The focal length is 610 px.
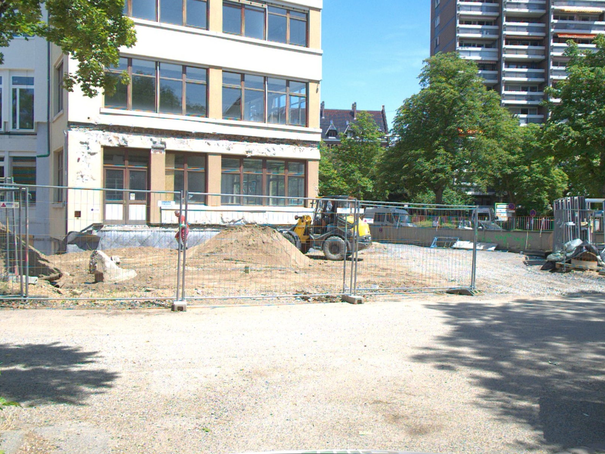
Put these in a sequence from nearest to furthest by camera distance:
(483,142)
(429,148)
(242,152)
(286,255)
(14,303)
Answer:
(14,303) < (286,255) < (242,152) < (483,142) < (429,148)

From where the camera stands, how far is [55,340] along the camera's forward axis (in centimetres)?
806

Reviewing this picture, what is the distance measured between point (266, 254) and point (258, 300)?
30.8 feet

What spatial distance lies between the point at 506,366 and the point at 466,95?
37.7m

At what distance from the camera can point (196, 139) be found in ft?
101

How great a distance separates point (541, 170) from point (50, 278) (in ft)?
165

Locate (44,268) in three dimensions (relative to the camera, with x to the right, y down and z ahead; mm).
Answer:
(-6803, 1029, 16308)

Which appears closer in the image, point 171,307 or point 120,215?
point 171,307

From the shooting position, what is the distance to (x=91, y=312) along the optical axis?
1042cm

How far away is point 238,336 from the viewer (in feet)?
28.6

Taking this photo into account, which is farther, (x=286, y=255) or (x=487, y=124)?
(x=487, y=124)

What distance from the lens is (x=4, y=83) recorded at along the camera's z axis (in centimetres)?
3304

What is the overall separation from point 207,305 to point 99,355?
4.18 metres

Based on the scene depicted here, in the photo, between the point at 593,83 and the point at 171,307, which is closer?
the point at 171,307

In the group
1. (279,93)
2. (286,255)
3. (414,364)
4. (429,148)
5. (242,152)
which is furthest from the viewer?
(429,148)

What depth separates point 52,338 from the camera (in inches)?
323

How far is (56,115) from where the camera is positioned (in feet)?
105

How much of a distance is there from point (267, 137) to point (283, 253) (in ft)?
40.3

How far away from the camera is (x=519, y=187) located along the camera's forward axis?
5660 centimetres

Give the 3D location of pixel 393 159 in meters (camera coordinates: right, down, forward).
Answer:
(6.52, -4.63, 43.37)

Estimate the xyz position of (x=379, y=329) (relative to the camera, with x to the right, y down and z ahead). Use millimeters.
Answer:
(1178, 1491, 9300)

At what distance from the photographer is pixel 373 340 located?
844cm

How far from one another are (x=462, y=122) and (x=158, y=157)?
867 inches
